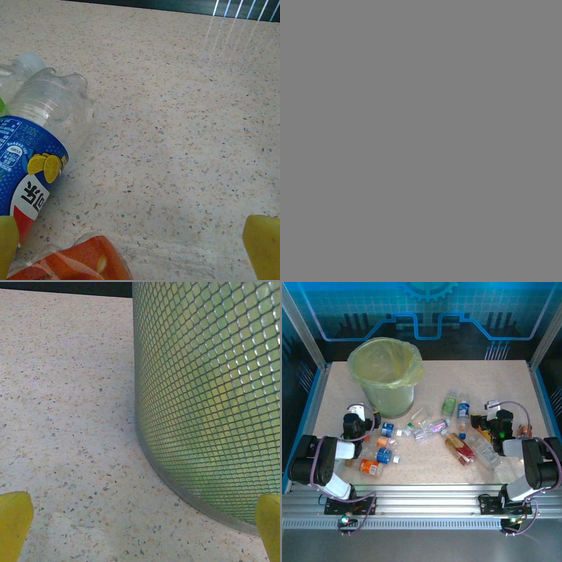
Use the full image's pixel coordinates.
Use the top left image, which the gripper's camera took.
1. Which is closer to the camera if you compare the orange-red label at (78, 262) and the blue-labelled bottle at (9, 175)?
orange-red label
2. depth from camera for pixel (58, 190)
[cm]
17.5
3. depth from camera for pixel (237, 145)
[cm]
21.7
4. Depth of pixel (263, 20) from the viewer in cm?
38.9
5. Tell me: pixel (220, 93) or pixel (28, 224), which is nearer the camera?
pixel (28, 224)
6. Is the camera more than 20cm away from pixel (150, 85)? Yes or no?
yes
